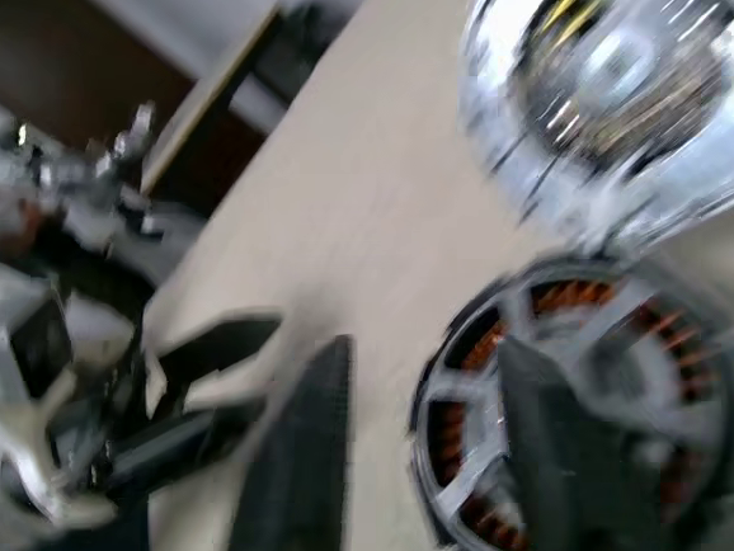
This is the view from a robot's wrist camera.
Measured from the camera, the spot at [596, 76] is 0.12 meters away.
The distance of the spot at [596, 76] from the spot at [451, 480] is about 0.11 meters.
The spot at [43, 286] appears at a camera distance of 0.21 meters.
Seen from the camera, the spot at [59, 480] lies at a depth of 0.20 meters.
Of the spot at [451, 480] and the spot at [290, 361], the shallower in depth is the spot at [451, 480].
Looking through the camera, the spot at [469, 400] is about 0.13 meters away.
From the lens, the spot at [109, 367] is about 0.23 meters away.
